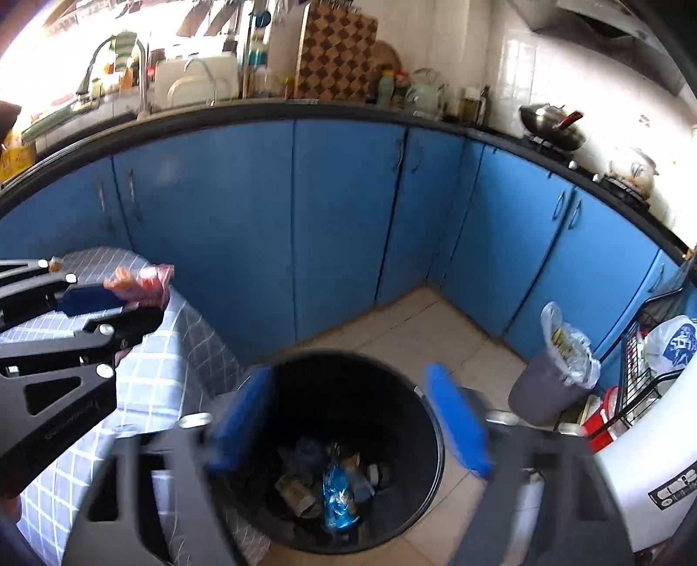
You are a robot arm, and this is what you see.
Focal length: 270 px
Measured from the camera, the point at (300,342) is 37.5 in away.
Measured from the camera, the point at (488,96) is 40.3 in away.
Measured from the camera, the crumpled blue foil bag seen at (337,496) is 13.2 in away.
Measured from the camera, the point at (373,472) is 15.0 in away.
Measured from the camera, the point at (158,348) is 7.5 in away.
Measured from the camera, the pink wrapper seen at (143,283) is 4.1 in away.
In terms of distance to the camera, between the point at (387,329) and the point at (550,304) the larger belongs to the point at (387,329).
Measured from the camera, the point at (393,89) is 40.4 in away.
